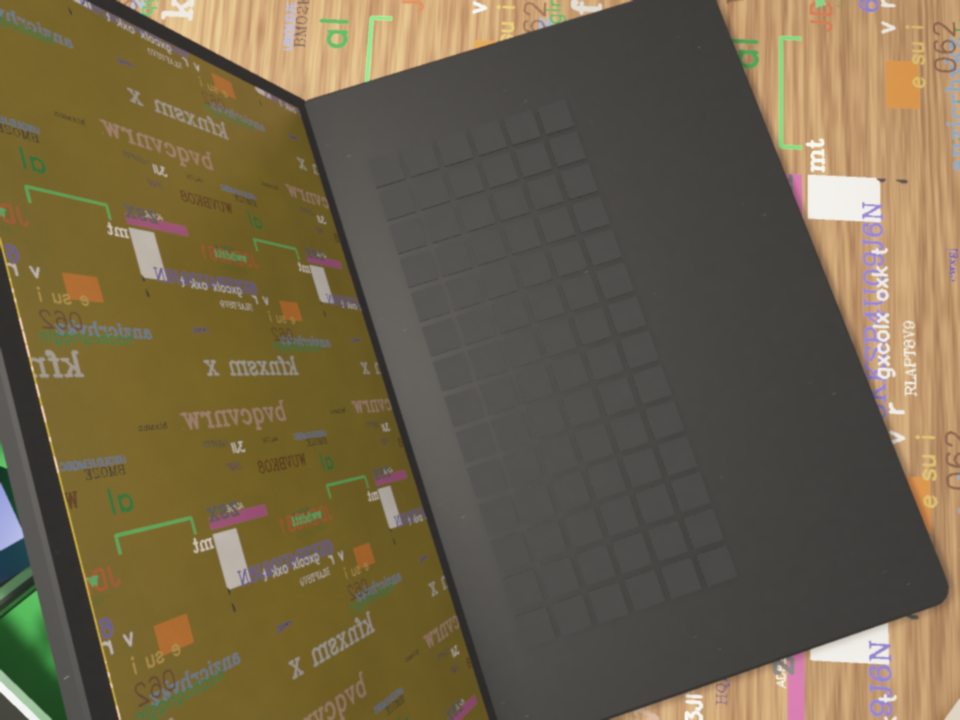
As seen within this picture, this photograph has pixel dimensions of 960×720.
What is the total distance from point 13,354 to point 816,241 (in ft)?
1.260

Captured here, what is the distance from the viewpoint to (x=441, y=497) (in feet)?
1.348

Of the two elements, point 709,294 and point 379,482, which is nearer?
point 379,482

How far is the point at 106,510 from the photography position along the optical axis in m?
0.234

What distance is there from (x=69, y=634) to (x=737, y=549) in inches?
12.06

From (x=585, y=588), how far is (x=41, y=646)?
273 millimetres

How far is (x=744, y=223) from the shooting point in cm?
43.2

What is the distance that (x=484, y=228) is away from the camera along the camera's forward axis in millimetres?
431

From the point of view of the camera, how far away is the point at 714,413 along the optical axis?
1.368 ft

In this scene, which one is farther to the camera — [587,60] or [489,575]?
[587,60]

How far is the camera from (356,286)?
0.421 meters

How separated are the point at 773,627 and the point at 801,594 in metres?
0.021

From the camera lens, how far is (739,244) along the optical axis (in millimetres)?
430

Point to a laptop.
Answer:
(426, 379)

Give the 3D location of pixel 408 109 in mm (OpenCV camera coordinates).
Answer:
(-39, -135, 441)

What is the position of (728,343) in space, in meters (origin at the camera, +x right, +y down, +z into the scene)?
(0.128, -0.009, 0.422)

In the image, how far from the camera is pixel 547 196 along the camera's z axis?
1.420ft

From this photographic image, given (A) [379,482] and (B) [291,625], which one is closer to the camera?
(B) [291,625]
